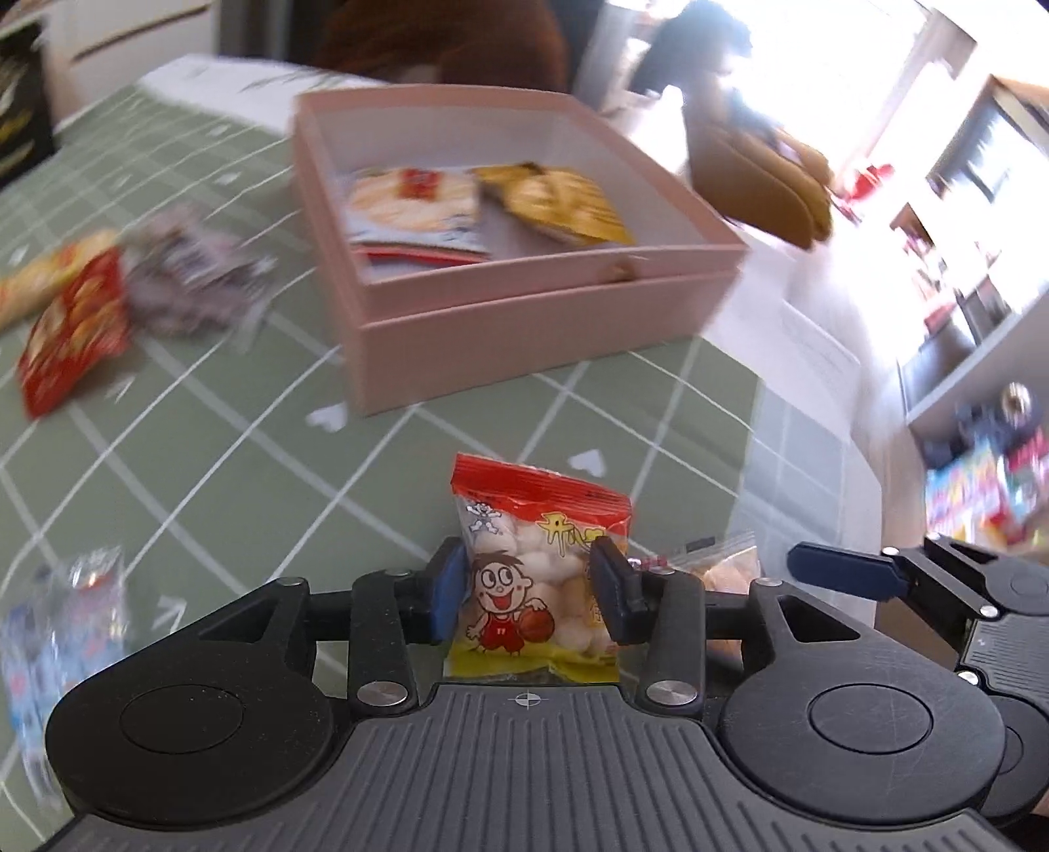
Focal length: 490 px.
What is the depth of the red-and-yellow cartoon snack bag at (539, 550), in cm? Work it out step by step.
Physical size ~ 6.3 cm
Edges: (535, 670), (542, 469)
Size in the image = sqrt((542 - 535)**2 + (670 - 469)**2) = 201 px
Distance = focal length * physical size / size in the image = 490 * 6.3 / 201 = 15.4 cm
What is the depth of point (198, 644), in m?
0.062
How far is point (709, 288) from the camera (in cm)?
23.7
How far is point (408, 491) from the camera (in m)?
0.182
